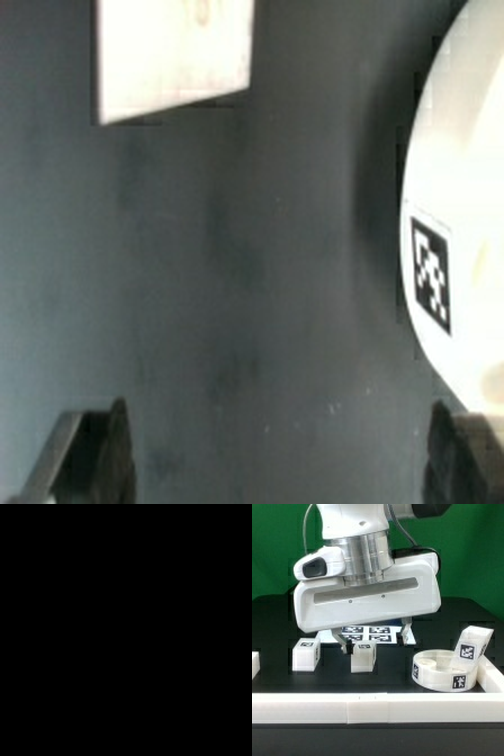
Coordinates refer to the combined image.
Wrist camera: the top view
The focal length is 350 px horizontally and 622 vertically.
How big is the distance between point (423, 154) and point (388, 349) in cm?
5.0

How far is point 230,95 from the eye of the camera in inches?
4.91

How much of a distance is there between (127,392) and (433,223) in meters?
0.115

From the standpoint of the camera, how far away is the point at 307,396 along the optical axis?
147 mm

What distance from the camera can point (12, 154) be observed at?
11.6 centimetres

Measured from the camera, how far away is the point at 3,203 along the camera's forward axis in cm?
11.7

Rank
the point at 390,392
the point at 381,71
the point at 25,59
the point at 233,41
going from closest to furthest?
the point at 233,41 → the point at 25,59 → the point at 381,71 → the point at 390,392

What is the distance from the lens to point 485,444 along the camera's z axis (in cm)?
7.2

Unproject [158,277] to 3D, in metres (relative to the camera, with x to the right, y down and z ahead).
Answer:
(-0.035, 0.006, 0.130)

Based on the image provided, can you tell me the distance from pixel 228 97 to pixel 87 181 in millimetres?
51

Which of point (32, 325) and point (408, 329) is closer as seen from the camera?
point (32, 325)

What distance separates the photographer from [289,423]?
0.148m

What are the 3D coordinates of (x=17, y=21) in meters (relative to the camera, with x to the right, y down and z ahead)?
(-0.074, -0.040, 0.110)

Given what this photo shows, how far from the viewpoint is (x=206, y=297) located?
13.4 centimetres

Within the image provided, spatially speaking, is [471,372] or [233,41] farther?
[471,372]

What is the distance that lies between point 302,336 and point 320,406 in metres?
0.020

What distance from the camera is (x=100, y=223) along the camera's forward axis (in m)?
0.124

